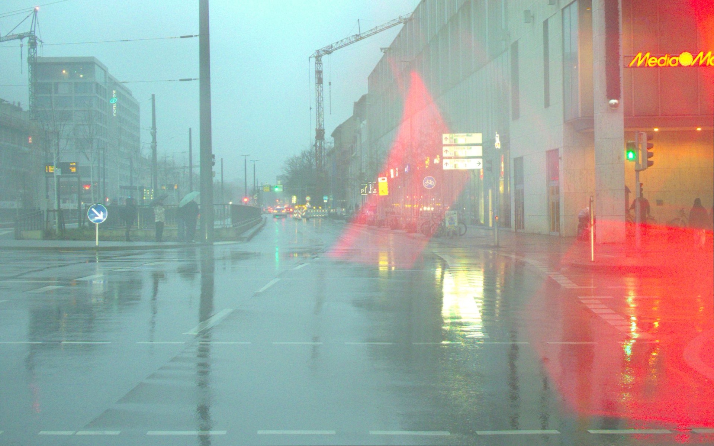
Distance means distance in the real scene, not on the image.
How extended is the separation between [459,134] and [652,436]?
49030 mm

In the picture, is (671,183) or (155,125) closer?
(155,125)

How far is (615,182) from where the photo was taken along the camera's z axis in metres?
45.1

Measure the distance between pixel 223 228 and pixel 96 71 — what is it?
864 cm

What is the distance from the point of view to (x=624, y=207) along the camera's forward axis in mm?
45018

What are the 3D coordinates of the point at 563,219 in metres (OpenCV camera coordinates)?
(8.92, 0.05, 54.29)

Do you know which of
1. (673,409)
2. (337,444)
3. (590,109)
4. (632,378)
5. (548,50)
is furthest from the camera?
(548,50)

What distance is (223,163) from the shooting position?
149 feet

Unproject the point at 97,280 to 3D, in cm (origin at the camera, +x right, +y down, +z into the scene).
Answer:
(-794, 189, 3933)

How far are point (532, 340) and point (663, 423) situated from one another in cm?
4813

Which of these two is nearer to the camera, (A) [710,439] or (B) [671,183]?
(A) [710,439]

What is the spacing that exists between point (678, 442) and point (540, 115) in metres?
50.3

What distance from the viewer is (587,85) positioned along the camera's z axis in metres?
49.0

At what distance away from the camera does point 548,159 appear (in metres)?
56.1

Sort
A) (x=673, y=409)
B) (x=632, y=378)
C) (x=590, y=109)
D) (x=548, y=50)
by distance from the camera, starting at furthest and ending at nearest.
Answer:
(x=548, y=50) > (x=590, y=109) > (x=632, y=378) > (x=673, y=409)

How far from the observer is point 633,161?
45.0 meters

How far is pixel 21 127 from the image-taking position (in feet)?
127

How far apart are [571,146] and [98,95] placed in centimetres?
2072

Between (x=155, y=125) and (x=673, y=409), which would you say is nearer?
(x=673, y=409)

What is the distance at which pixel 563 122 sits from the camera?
52643mm

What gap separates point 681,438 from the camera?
8.15 metres

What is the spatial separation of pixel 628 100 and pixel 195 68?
51.2 feet

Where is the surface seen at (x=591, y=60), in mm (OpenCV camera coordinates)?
(8947, -5940, 48245)
